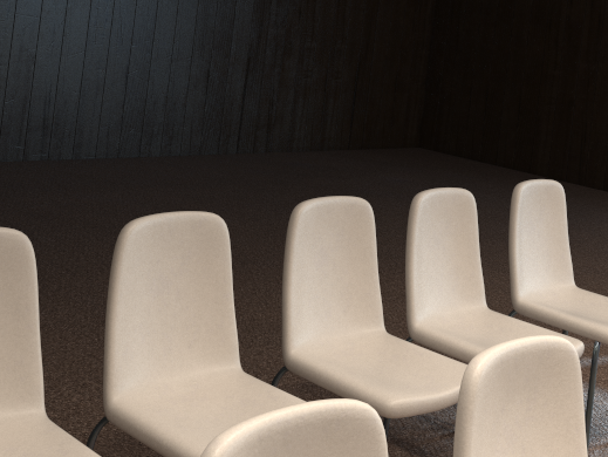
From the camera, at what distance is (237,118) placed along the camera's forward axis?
962 cm

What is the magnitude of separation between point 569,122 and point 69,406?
7288mm

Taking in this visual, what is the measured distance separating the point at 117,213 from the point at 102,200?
1.22 ft

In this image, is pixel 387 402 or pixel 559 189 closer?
pixel 387 402

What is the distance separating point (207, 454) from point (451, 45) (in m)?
9.97

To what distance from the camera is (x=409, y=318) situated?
11.6 feet

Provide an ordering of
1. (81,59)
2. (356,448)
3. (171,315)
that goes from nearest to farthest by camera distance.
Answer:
(356,448) < (171,315) < (81,59)

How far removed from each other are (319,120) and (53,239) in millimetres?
4717

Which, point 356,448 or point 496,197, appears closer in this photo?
point 356,448

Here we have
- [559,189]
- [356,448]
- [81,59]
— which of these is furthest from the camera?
[81,59]

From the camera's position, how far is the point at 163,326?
2.88 m

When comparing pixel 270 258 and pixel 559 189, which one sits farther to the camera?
pixel 270 258

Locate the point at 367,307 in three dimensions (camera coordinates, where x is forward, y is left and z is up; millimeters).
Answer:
(3423, -205, -245)

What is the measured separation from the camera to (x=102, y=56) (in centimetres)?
848

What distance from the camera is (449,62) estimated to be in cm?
1113

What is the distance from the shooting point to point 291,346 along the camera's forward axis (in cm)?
317

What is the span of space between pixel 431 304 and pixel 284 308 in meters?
0.70

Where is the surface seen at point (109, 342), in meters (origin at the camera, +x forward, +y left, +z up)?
(2.71, 0.48, -0.27)

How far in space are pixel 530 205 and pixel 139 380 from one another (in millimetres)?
1892

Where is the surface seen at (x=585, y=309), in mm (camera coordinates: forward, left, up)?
(4027, -1076, -309)

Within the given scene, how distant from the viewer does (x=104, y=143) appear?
8.72 meters

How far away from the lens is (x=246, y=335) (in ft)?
15.7

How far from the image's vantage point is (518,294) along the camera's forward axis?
3.97 metres
